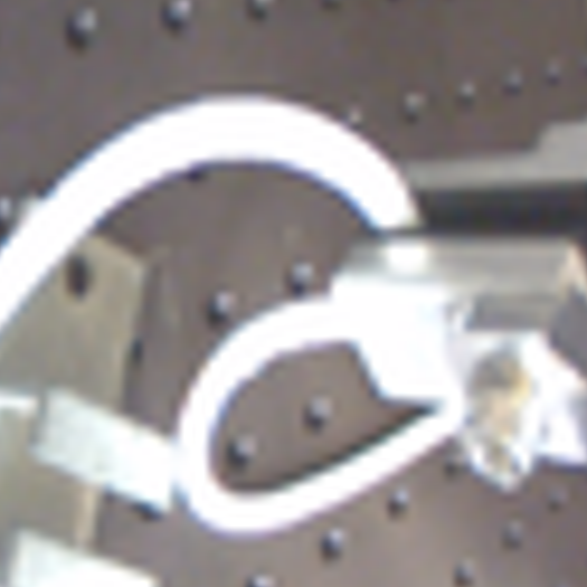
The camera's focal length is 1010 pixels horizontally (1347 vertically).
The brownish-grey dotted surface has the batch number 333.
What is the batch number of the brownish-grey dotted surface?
Batch number 333.
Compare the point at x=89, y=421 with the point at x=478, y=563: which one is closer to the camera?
The point at x=89, y=421
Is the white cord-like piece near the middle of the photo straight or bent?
It is bent round into a loop.
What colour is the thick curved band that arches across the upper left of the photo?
The thick curved band is white.
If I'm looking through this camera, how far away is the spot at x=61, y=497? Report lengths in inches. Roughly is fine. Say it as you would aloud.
Seven inches
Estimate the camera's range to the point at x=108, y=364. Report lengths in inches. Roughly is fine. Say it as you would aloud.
Eight inches
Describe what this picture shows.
A blurry close-up shows thick white cable-like curves and pale fittings in front of a brownish-grey surface dotted with small dark spots.
